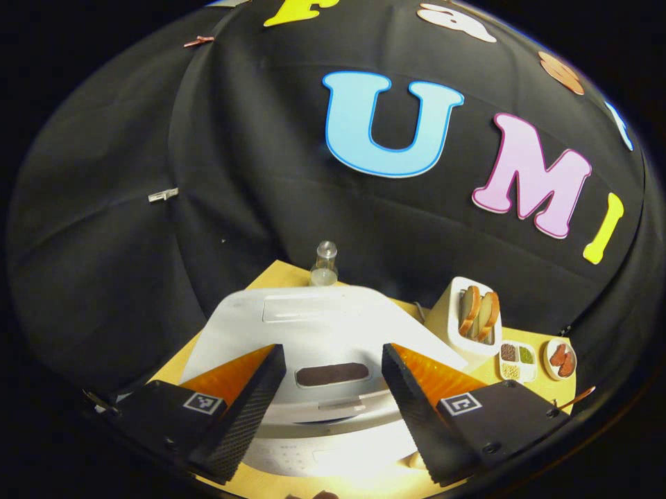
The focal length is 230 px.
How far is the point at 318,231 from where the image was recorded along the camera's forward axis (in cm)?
60.2

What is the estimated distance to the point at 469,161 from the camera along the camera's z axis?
410 mm

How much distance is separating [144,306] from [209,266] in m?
0.339

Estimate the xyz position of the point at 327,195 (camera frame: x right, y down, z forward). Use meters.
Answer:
(-0.015, -0.157, 0.549)

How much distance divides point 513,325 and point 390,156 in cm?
74.6

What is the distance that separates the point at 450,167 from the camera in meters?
0.432

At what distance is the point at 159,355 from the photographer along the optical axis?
2.147 feet

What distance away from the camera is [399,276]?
23.56 inches

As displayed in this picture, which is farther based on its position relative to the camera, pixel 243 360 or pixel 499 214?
pixel 499 214

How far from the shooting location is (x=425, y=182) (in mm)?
468

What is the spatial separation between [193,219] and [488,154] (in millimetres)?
907

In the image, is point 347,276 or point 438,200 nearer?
point 438,200

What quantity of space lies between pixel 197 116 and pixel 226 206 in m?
0.369

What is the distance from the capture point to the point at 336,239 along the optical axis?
0.597 meters

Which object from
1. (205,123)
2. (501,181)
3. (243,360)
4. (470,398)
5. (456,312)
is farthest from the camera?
(205,123)

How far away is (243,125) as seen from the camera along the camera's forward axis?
0.491 m

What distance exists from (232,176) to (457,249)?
2.222 feet

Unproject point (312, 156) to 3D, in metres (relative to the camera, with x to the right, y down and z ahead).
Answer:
(-0.051, -0.266, 0.510)

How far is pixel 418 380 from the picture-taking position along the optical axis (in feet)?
0.307

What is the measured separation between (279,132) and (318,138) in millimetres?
110

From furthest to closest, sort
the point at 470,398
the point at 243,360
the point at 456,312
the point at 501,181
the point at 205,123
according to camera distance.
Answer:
the point at 205,123
the point at 501,181
the point at 456,312
the point at 243,360
the point at 470,398

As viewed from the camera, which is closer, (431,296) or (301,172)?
(301,172)

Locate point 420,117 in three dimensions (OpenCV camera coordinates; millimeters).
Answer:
(200, -346, 396)
